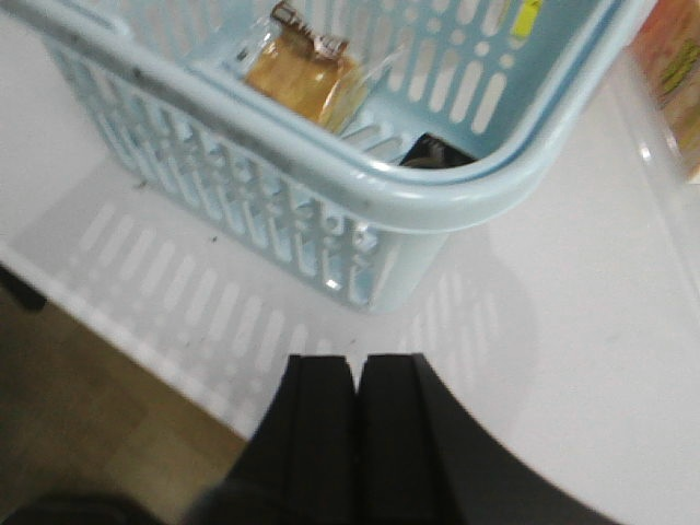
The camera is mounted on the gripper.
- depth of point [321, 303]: 37.3 cm
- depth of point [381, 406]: 9.4 cm
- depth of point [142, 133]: 31.7 cm
